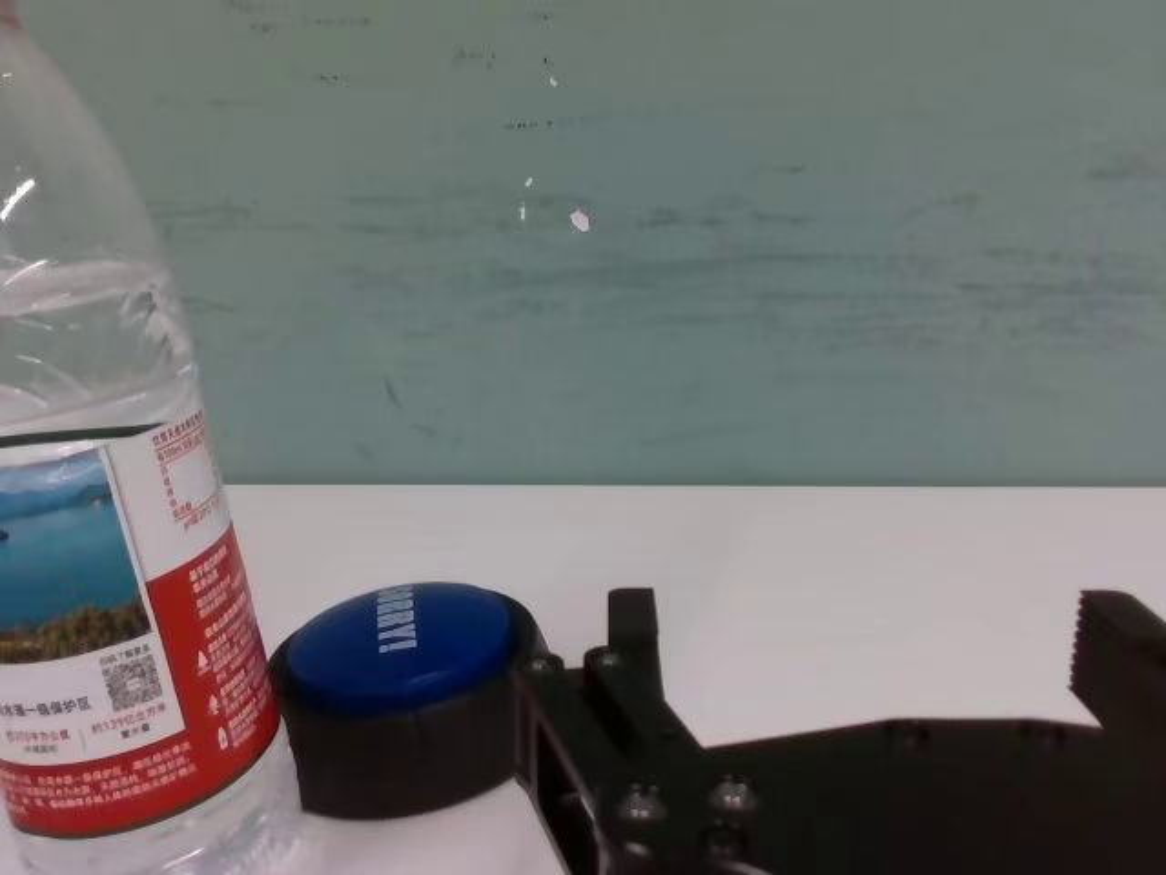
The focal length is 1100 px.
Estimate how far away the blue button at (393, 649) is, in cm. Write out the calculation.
Actual size ≈ 6.2 cm
Opposite edges: (291, 670), (510, 626)
Size in pixels = √((510 − 291)² + (670 − 626)²) = 223 px
Distance from the camera = focal length × actual size ÷ size in pixels = 1100 × 6.2 ÷ 223 = 30.6 cm
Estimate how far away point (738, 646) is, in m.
0.369
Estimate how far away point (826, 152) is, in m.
0.449
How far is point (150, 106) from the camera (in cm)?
52.4
